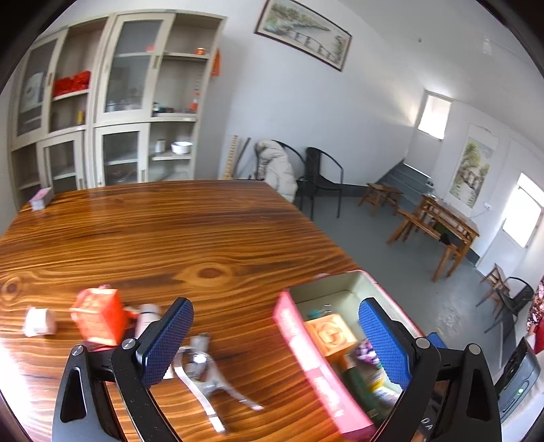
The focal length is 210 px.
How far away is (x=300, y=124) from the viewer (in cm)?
209.3

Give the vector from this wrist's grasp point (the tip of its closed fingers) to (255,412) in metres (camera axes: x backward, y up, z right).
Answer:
(-0.049, -0.165, -0.023)

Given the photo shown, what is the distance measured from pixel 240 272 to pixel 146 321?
193 millimetres

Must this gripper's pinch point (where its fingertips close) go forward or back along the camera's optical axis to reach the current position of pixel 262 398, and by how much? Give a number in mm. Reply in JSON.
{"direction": "forward", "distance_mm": 66}

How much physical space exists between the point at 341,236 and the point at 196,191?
185.4cm

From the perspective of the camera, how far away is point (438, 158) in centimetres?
299.6

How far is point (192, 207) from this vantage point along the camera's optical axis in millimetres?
521

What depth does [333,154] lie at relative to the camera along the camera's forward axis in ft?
8.519

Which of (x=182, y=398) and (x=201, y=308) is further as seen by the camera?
(x=201, y=308)

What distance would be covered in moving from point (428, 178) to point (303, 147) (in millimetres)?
2937

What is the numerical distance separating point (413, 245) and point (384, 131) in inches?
76.38

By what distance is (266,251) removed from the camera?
44.2 centimetres

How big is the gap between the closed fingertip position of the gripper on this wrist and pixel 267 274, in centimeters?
25.7

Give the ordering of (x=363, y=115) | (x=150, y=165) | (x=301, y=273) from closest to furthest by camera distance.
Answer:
(x=301, y=273)
(x=150, y=165)
(x=363, y=115)

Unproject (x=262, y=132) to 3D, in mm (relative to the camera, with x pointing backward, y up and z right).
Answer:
(-1939, 1093, -133)

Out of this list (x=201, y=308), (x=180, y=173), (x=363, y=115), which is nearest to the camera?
(x=201, y=308)

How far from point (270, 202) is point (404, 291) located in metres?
1.680

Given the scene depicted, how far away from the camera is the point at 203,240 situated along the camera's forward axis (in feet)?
1.377

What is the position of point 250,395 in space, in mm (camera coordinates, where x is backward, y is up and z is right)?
(-197, -185, -30)

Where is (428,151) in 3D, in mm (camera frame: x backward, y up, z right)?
(-3162, 1805, 3127)

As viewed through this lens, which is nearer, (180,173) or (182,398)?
(182,398)

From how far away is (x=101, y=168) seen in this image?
40.96 inches

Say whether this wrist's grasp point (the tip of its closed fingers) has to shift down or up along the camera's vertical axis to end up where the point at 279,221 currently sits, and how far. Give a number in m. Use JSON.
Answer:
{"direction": "up", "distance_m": 0.082}

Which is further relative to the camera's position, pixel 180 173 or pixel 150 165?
pixel 180 173

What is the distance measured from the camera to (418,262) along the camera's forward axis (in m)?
2.158

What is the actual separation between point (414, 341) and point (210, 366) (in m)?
0.208

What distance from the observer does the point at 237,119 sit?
1.733 meters
